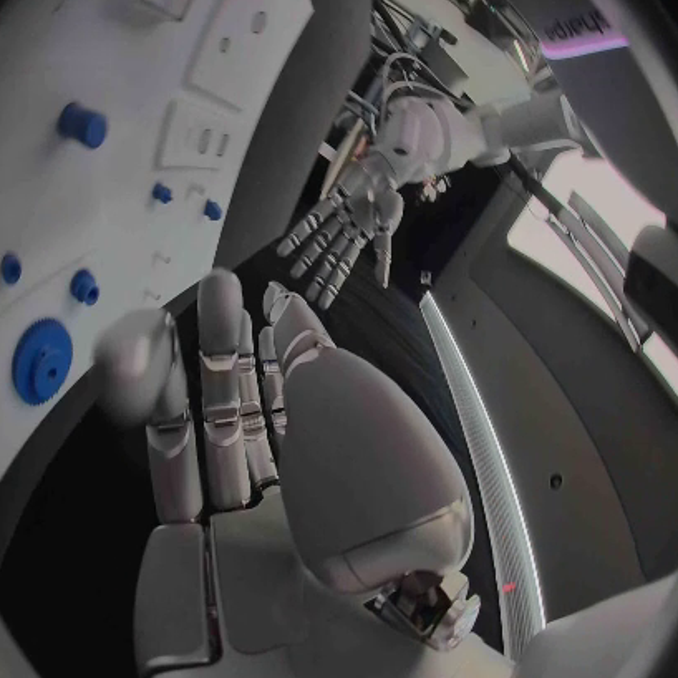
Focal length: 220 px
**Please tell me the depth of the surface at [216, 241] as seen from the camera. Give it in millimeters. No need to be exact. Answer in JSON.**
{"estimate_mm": 304}

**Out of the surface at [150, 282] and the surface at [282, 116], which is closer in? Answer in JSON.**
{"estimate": "surface at [150, 282]"}

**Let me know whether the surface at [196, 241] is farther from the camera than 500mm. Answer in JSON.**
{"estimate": false}

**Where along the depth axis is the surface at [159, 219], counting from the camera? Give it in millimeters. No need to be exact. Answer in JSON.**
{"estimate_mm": 169}

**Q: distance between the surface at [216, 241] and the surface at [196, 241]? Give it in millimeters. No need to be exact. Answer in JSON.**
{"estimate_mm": 55}

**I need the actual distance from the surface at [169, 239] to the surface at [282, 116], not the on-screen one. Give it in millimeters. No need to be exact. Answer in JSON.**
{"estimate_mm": 218}

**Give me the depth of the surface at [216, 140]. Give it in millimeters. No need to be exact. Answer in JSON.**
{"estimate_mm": 176}

